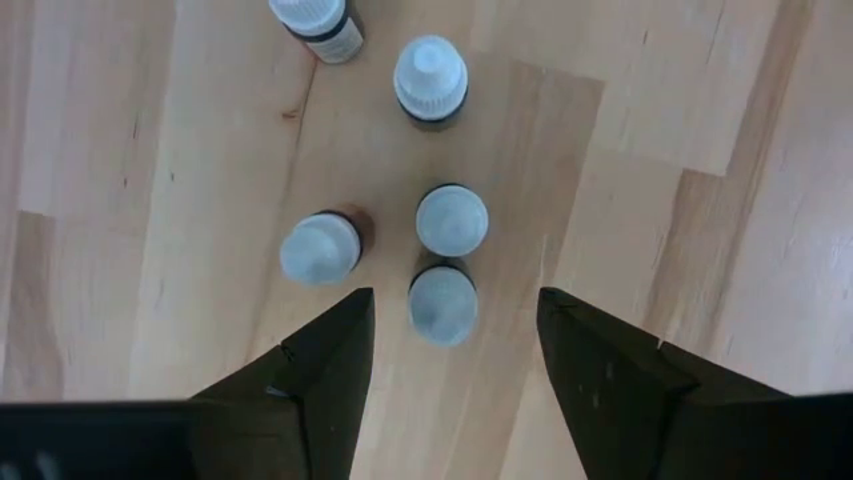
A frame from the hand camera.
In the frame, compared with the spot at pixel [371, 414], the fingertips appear higher.
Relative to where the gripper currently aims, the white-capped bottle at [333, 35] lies 34 mm left and 66 mm up.
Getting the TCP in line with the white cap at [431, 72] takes 9 mm left and 57 mm up.
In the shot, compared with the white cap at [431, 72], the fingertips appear lower.
